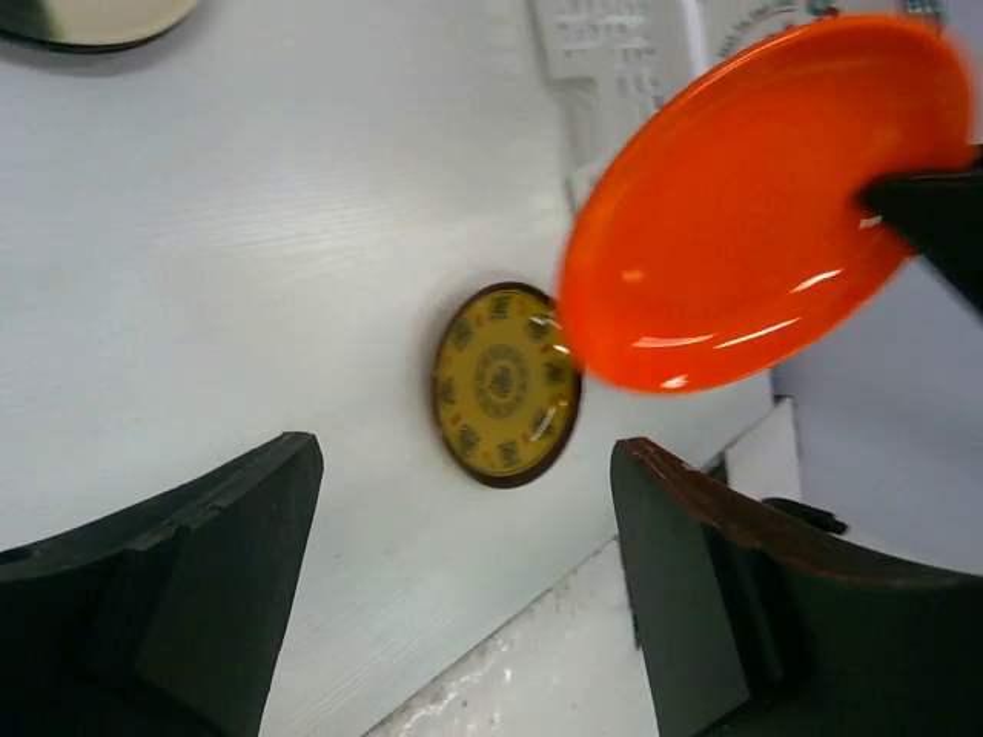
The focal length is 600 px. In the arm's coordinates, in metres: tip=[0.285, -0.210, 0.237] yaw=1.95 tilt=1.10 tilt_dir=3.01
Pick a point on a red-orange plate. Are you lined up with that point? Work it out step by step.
Red-orange plate: pixel (725, 244)
Where the gripper would land, going straight down: (187, 413)
Gap right in the image: about 0.110 m
Gap up in the image: about 0.066 m
Image right, in the arm's axes = (cos(yaw), sin(yaw)) = (cos(1.95), sin(1.95)) = (-0.370, 0.929)
Image up, in the arm's axes = (-sin(yaw), cos(yaw)) = (-0.929, -0.370)
Move = gap right * image right + gap up * image up = 0.110 * (-0.370, 0.929) + 0.066 * (-0.929, -0.370) = (-0.102, 0.078) m
Target = tip + move = (0.285, -0.210) + (-0.102, 0.078) = (0.183, -0.132) m
Length of the move = sqrt((-0.102)^2 + 0.078^2) = 0.128 m
Lined up (within 0.02 m)? 0.128 >= 0.02, so no
